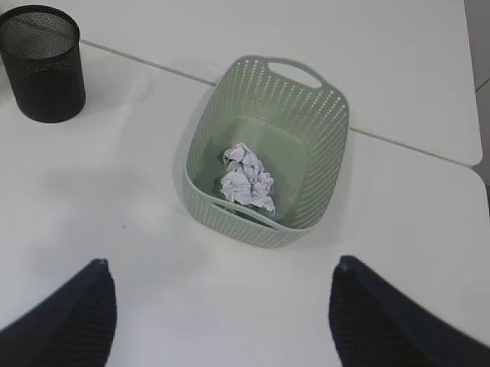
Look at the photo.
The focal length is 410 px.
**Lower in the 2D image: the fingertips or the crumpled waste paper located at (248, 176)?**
the fingertips

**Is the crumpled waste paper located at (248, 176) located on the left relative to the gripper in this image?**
no

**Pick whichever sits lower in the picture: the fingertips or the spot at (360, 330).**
the spot at (360, 330)

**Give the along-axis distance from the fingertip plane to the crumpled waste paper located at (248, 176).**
319 mm

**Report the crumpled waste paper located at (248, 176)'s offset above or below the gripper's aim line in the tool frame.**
down: 109 mm

